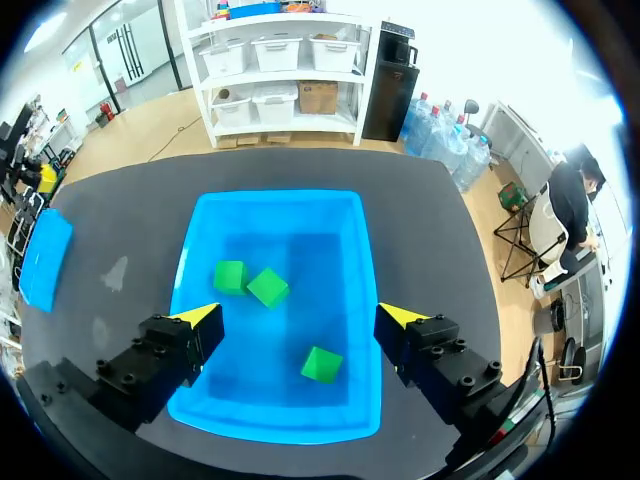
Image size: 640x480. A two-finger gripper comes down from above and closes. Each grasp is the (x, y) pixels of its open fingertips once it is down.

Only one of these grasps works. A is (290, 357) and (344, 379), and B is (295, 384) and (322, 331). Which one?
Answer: B

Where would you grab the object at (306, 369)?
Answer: [[309, 385], [325, 338]]

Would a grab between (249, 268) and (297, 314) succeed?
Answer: No

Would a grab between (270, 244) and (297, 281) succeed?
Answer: No

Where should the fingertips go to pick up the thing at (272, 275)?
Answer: [[252, 317], [289, 268]]

